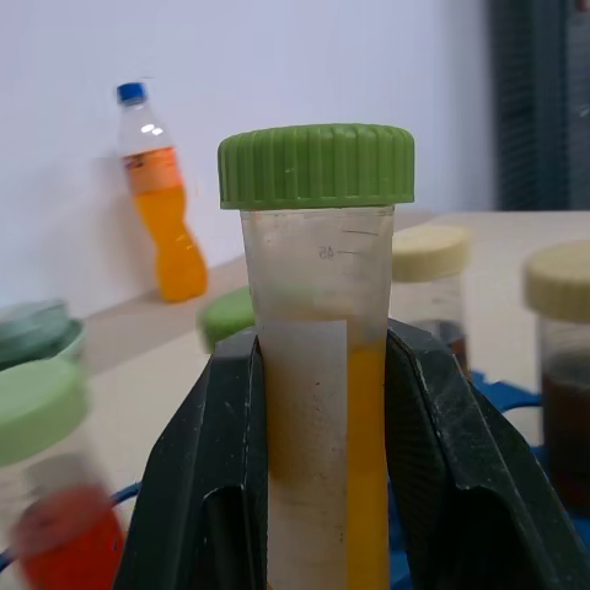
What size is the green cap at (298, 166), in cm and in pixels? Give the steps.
Actual size ≈ 3.1 cm
Endpoints: (219, 169), (413, 163)
Size in pixels = √((413 - 219)² + (169 - 163)²) = 194 px
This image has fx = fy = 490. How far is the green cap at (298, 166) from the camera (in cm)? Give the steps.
Distance = focal length × actual size / size in pixels = 490 × 3.1 / 194 = 7.8 cm
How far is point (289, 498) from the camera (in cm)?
9.0
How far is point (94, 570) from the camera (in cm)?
13.9
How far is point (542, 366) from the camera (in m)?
0.141
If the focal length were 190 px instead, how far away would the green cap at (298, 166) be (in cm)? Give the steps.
Distance = focal length × actual size / size in pixels = 190 × 3.1 / 194 = 3.0 cm
